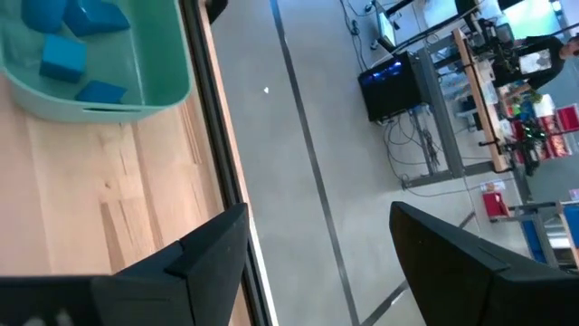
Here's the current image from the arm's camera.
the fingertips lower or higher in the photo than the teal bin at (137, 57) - Lower
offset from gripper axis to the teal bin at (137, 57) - Left: 7.9 inches; up: 2.1 inches
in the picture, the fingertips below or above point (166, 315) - Above
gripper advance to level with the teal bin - 10.9 inches
